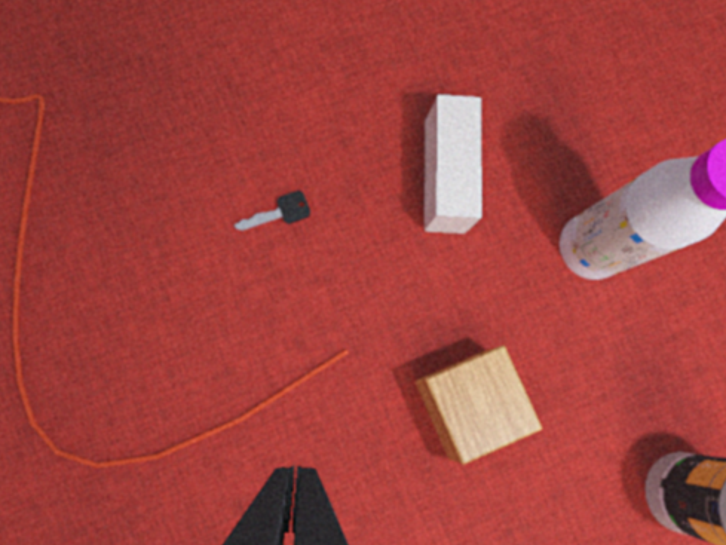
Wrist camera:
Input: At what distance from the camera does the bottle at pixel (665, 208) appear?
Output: Looks like 32.1 cm.
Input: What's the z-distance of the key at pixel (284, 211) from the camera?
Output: About 40.3 cm.
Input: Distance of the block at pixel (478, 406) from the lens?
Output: I'd estimate 36.3 cm.
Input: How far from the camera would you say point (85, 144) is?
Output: It's 40.0 cm away.
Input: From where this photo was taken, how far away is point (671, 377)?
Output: Point (671, 377) sits about 41.5 cm away.
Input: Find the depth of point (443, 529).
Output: Its depth is about 37.7 cm.
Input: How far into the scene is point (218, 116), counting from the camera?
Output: Maybe 41.5 cm.
